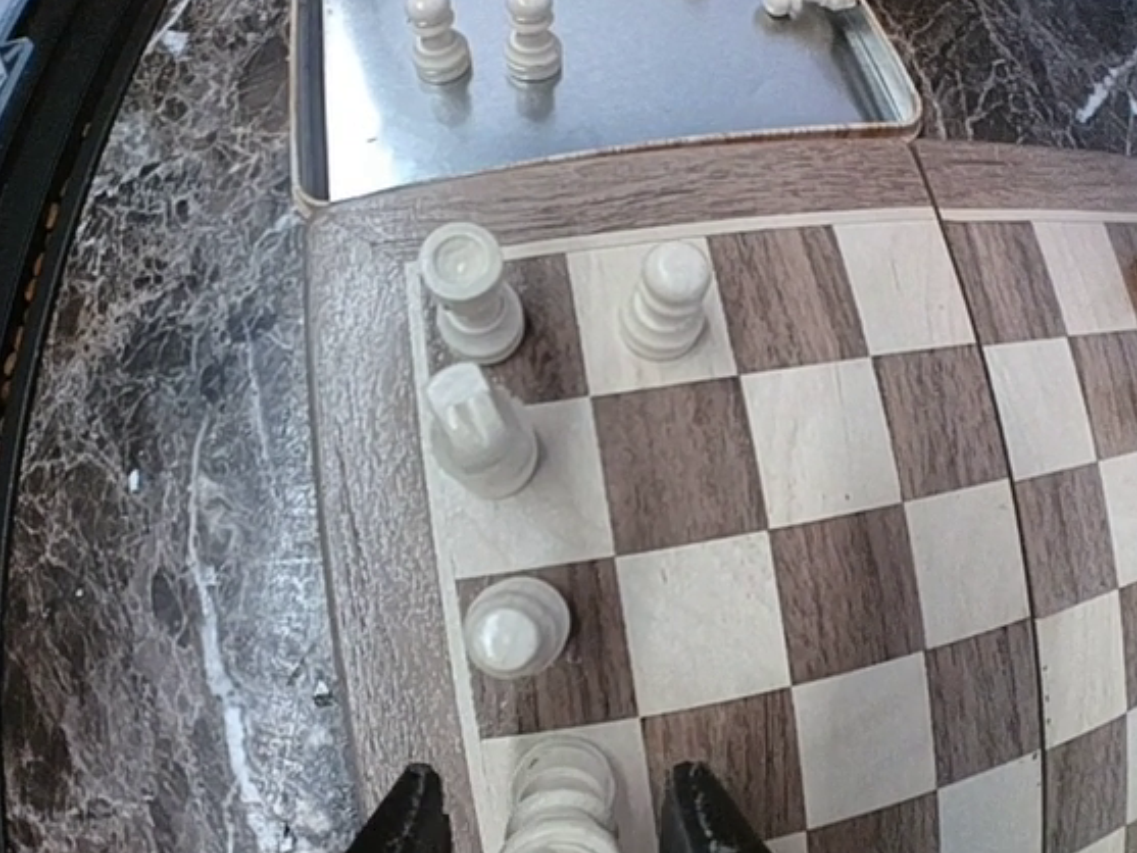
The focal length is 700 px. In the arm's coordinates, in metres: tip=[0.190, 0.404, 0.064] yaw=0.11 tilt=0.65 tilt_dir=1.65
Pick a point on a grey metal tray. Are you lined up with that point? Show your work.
Grey metal tray: at (674, 52)
Where the gripper would land if lowered vertically: (555, 795)
Error right in the image ≈ 0.036 m
Error up in the image ≈ 0.175 m
Image right, in the arm's axes = (cos(yaw), sin(yaw)) = (cos(0.11), sin(0.11)) = (0.994, 0.110)
Image up, in the arm's axes = (-sin(yaw), cos(yaw)) = (-0.110, 0.994)
Move = error right × image right + error up × image up = 0.036 × (0.994, 0.110) + 0.175 × (-0.110, 0.994) = (0.017, 0.178) m
Goal = tip + move = (0.190, 0.404) + (0.017, 0.178) = (0.207, 0.582) m
Distance to move = √(0.017² + 0.178²) = 0.179 m
Lined up (within 0.02 m)? 0.179 ≥ 0.02, so no
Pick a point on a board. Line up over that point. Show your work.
Board: at (882, 552)
Where the gripper would land if lowered vertically: (555, 795)
Error right in the image ≈ 0.065 m
Error up in the image ≈ 0.035 m
Image right, in the arm's axes = (cos(yaw), sin(yaw)) = (cos(0.11), sin(0.11)) = (0.994, 0.110)
Image up, in the arm's axes = (-sin(yaw), cos(yaw)) = (-0.110, 0.994)
Move = error right × image right + error up × image up = 0.065 × (0.994, 0.110) + 0.035 × (-0.110, 0.994) = (0.061, 0.042) m
Goal = tip + move = (0.190, 0.404) + (0.061, 0.042) = (0.251, 0.446) m
Distance to move = √(0.061² + 0.042²) = 0.074 m
Lined up to begin with (within 0.02 m)? 0.074 ≥ 0.02, so no
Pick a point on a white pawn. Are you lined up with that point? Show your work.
White pawn: at (664, 321)
Where the gripper would land if lowered vertically: (555, 795)
Error right in the image ≈ 0.020 m
Error up in the image ≈ 0.077 m
Image right, in the arm's axes = (cos(yaw), sin(yaw)) = (cos(0.11), sin(0.11)) = (0.994, 0.110)
Image up, in the arm's axes = (-sin(yaw), cos(yaw)) = (-0.110, 0.994)
Move = error right × image right + error up × image up = 0.020 × (0.994, 0.110) + 0.077 × (-0.110, 0.994) = (0.011, 0.079) m
Goal = tip + move = (0.190, 0.404) + (0.011, 0.079) = (0.201, 0.483) m
Distance to move = √(0.011² + 0.079²) = 0.080 m
Lined up (within 0.02 m)? 0.080 ≥ 0.02, so no
